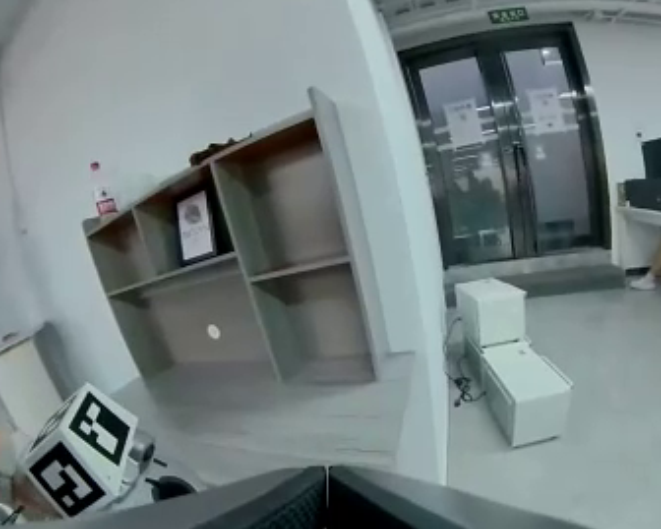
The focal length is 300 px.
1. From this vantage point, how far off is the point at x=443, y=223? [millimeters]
approximately 3219mm
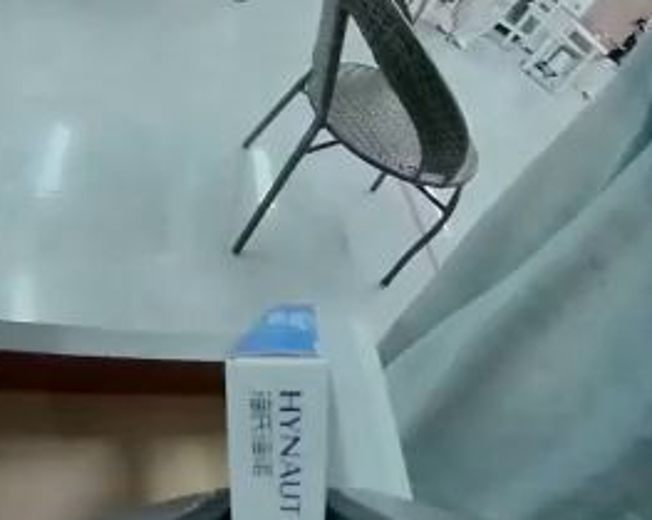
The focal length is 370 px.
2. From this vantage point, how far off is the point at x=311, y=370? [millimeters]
approximately 79mm
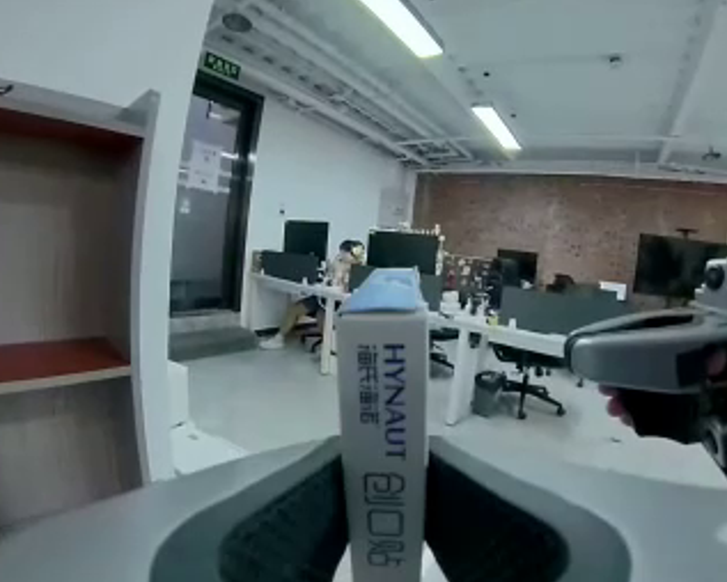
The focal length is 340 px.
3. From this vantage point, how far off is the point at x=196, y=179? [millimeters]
approximately 3198mm
